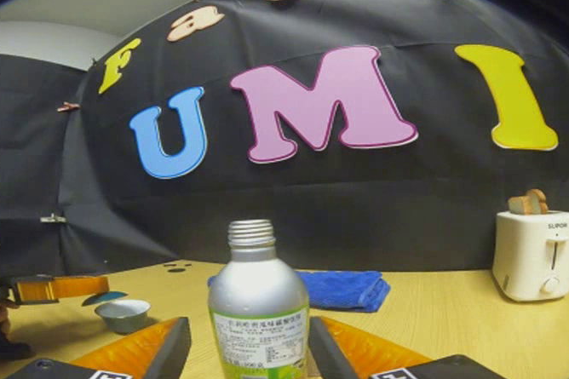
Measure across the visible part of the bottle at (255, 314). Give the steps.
Actual size: about 5.8 cm
Edges: (209, 314), (307, 314)
Size in the image = 307 - 209 = 98 px
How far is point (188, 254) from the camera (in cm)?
74.6
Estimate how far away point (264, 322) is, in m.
0.143
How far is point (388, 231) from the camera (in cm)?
45.7
